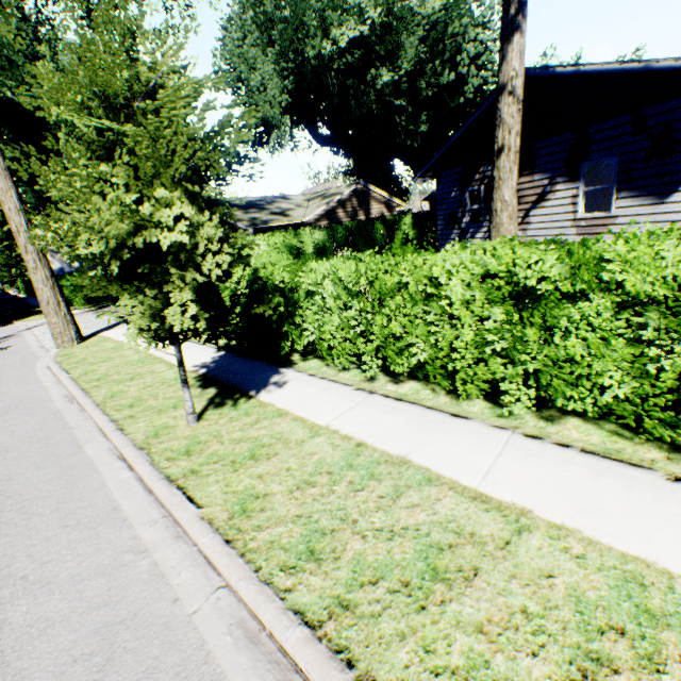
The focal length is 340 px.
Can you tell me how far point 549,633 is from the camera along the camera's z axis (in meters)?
2.24

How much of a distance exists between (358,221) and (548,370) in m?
17.1

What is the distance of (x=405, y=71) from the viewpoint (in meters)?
25.0

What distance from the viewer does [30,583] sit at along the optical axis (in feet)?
10.9

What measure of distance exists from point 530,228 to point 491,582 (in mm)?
12786

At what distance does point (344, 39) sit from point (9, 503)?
27960 mm

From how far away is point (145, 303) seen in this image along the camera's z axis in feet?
12.3

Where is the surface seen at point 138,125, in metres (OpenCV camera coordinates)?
(-2.23, -2.38, 3.76)

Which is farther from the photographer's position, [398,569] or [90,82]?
[90,82]

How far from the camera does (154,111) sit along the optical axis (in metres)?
3.83

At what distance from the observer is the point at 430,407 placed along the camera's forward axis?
5070 mm

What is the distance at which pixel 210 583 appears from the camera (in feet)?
10.00

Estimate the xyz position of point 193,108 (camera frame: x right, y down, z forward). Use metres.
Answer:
(-1.74, -2.74, 4.02)

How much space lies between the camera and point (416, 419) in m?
4.81

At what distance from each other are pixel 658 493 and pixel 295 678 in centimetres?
343

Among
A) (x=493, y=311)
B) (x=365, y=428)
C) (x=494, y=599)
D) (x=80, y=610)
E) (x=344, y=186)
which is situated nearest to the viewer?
(x=494, y=599)

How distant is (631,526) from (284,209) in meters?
24.5

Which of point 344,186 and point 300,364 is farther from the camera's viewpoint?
point 344,186

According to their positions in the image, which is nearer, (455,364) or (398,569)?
(398,569)

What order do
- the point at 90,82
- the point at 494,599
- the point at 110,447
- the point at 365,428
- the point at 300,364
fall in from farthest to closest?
the point at 300,364 > the point at 110,447 > the point at 365,428 > the point at 90,82 > the point at 494,599

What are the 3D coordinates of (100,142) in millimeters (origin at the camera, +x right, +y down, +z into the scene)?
(-2552, -2110, 3621)

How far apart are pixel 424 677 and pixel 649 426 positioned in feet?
11.1

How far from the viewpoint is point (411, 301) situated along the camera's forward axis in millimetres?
5238
